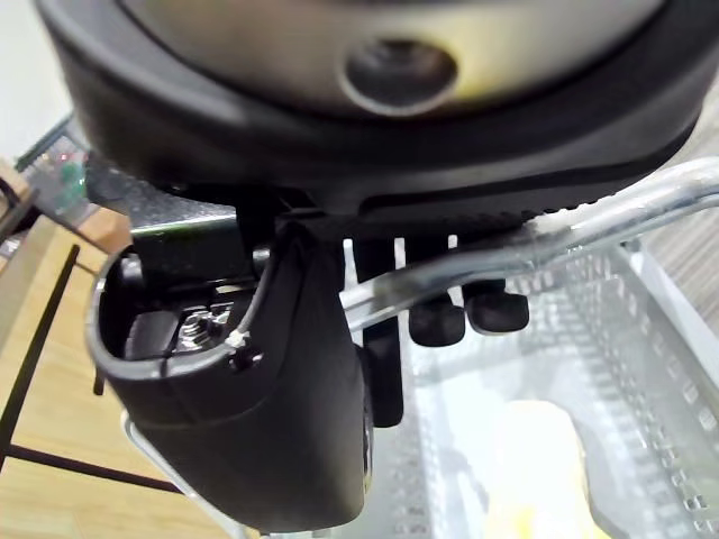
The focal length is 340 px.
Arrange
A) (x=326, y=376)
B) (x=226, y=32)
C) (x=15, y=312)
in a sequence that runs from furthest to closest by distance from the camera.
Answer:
(x=15, y=312), (x=326, y=376), (x=226, y=32)

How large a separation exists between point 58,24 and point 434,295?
9.6cm

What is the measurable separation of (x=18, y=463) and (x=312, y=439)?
475 mm

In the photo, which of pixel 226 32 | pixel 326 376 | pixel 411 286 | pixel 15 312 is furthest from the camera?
pixel 15 312

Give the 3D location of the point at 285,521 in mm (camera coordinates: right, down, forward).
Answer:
(-18, 53, 73)

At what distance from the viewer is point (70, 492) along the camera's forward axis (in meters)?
0.361

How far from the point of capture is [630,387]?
283 mm

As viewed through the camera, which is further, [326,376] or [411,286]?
[411,286]

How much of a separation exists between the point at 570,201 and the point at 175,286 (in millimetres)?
74

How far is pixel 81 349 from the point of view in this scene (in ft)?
1.634

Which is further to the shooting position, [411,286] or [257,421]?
[411,286]

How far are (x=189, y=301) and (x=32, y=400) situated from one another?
20.32 inches

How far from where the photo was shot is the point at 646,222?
104 mm

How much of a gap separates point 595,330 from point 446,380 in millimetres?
158

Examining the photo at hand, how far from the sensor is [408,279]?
4.05 inches

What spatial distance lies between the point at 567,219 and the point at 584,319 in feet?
0.963

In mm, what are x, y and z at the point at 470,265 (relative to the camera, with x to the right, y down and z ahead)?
(30, -3, 100)

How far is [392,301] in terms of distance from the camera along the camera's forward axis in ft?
0.340

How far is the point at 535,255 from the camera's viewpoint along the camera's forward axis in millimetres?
99

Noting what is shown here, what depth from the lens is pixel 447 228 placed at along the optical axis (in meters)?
0.083

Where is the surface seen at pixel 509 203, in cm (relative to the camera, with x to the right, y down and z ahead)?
(2.7, -1.3, 6.4)

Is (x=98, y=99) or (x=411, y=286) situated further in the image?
(x=411, y=286)

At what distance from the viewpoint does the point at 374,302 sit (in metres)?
0.104
